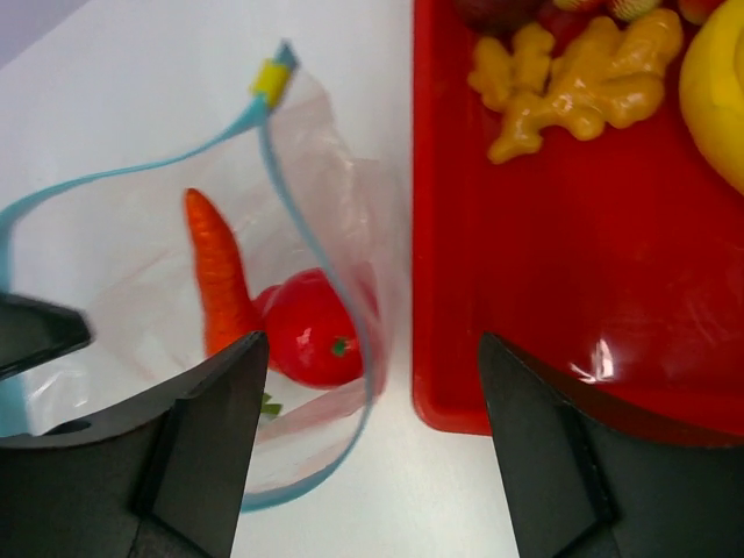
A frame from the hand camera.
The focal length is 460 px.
The axial distance from the jaws to the carrot is 7 centimeters.
The Euclidean distance from the gripper fingertips to the red tray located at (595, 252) is 22 centimeters.
